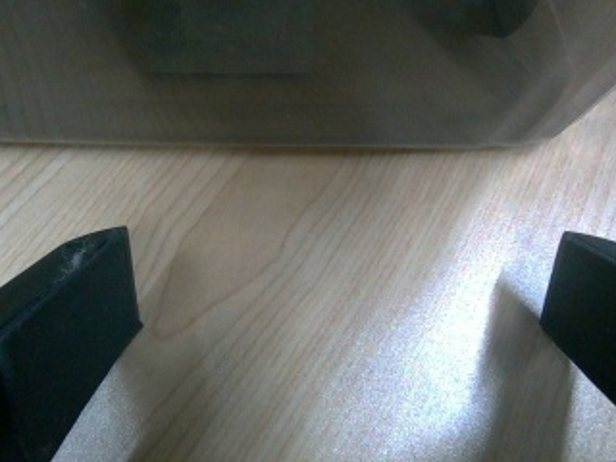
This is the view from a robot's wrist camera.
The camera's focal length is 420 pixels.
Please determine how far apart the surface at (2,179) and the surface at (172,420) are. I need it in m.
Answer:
0.079
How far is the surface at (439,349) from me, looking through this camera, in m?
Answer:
0.094
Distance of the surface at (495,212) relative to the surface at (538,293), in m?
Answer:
0.023
